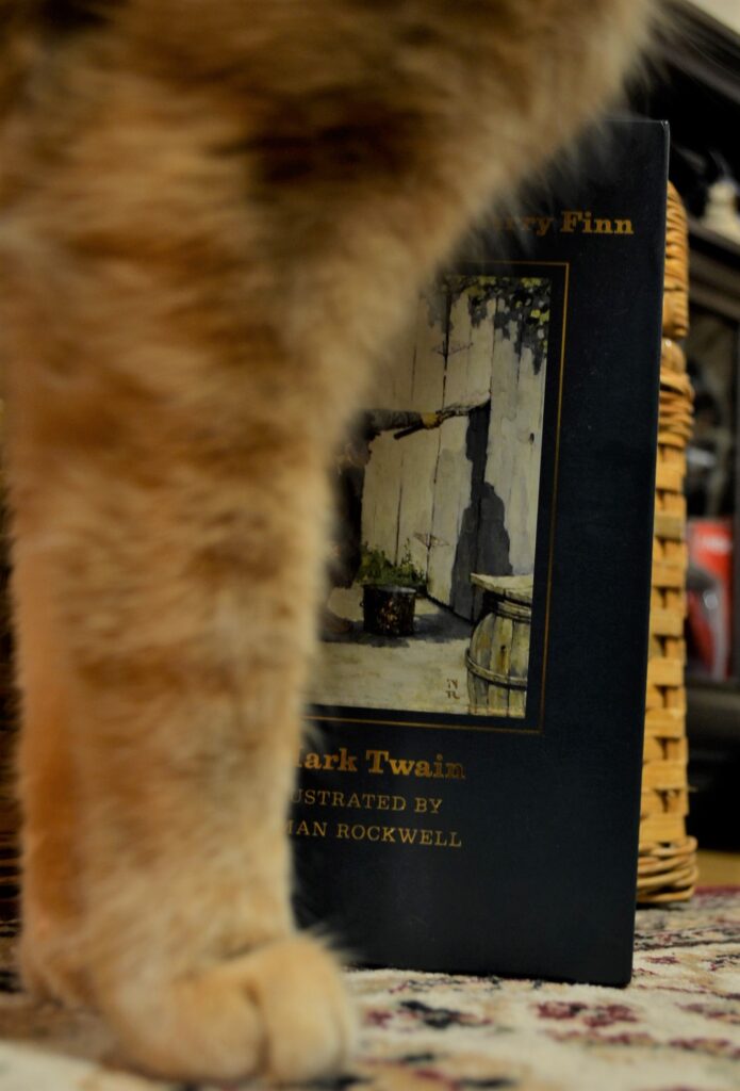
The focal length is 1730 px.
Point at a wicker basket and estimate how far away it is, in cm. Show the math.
Location: (671, 605)
Opposite edges: (664, 900), (671, 185)
Size in the image = sqrt((671 - 664)^2 + (900 - 185)^2) = 715 px
True size ≈ 23.0 cm
Distance from the camera = focal length * true size / size in the image = 1730 * 23.0 / 715 = 55.7 cm
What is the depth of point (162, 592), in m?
0.33
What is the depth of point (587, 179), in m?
0.44
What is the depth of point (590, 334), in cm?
43.9
